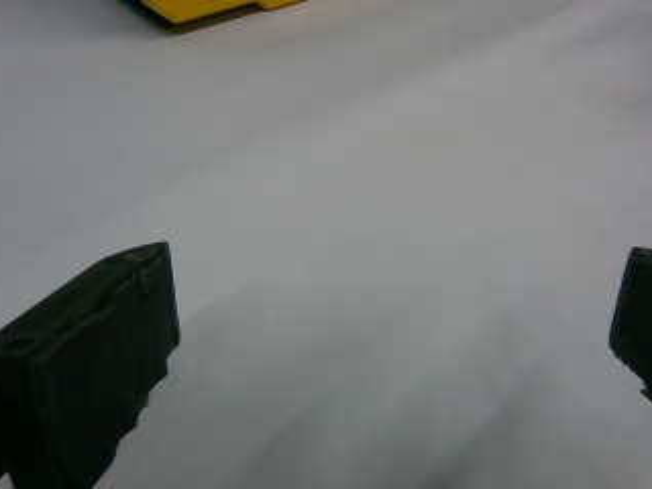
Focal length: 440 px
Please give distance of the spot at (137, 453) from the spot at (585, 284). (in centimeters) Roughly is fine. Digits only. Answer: 16
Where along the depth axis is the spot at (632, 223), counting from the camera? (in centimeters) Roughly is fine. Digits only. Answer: 18
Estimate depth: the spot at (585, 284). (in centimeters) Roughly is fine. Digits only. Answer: 16
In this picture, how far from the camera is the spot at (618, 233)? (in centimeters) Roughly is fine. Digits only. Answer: 18
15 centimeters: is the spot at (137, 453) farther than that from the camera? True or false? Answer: False
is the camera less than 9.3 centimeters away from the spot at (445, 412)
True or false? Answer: False
